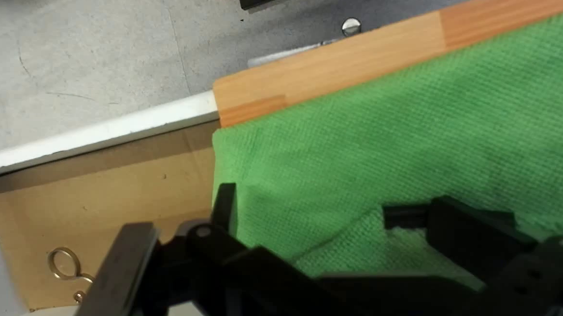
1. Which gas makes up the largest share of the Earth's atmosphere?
Nitrogen
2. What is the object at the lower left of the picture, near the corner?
It is a brass-coloured metal piece with a curled loop, resembling a hook.
3. How far is the point seen at 98,199 from where the picture was taken, in m? Format: JSON
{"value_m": 0.33}
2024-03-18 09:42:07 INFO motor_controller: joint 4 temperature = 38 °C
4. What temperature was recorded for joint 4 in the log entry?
The recorded temperature for joint 4 was 38 °C.
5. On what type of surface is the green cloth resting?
On a wooden surface
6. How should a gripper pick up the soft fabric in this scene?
Pinch a raised fold gently
